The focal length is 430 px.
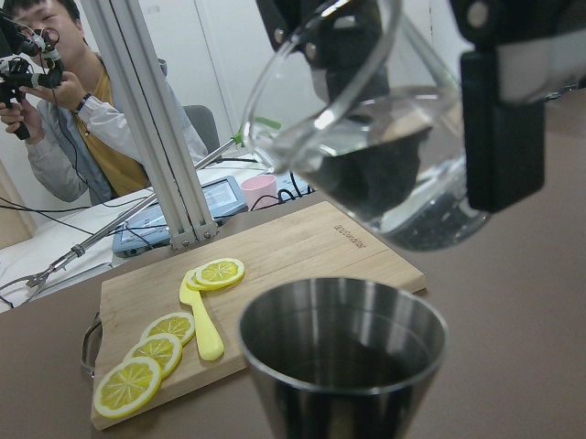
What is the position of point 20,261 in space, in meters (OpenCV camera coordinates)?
(-0.636, 0.091, 0.990)

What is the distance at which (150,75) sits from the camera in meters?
0.53

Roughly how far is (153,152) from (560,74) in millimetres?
527

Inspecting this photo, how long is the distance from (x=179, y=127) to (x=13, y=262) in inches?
27.27

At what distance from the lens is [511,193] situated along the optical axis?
0.395ft

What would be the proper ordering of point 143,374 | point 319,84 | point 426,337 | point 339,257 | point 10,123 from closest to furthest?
1. point 319,84
2. point 426,337
3. point 143,374
4. point 339,257
5. point 10,123

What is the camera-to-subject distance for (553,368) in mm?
318

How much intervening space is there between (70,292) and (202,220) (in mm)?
203

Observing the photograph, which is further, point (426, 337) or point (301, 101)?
point (426, 337)

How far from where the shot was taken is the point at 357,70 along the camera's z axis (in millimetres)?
121

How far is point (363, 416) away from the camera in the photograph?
124mm

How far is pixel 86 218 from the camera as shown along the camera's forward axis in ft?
3.79

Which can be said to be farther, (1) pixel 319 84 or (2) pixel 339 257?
(2) pixel 339 257

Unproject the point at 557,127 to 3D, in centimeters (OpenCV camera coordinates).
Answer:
(45.4, -16.3, 73.1)

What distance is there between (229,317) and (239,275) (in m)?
0.06

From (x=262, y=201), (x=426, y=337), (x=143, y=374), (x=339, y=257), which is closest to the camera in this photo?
(x=426, y=337)

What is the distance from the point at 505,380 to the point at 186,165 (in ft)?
1.48

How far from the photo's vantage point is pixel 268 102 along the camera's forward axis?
0.13m

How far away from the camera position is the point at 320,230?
55.5 cm

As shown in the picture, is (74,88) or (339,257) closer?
(339,257)

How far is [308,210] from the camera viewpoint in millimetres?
614

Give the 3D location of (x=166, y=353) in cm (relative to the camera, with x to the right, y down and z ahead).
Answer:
(-11.7, 12.1, 39.1)
